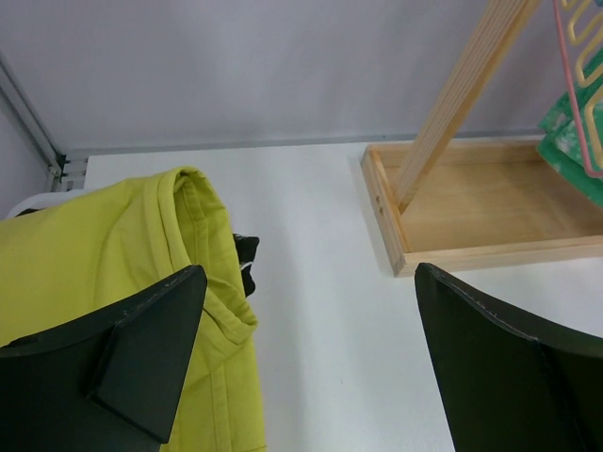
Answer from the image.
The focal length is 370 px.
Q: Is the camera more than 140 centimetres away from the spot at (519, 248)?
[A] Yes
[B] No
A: B
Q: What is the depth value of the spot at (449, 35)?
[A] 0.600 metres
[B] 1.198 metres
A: A
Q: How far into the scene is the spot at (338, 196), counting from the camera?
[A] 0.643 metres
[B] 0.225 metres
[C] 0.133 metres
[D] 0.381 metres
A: A
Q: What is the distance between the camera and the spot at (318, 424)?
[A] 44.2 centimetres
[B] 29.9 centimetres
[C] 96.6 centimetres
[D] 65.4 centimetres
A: A
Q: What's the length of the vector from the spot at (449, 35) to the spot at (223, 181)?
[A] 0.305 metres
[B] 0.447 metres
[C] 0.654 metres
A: B
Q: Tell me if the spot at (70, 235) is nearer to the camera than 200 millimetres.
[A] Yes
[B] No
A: B
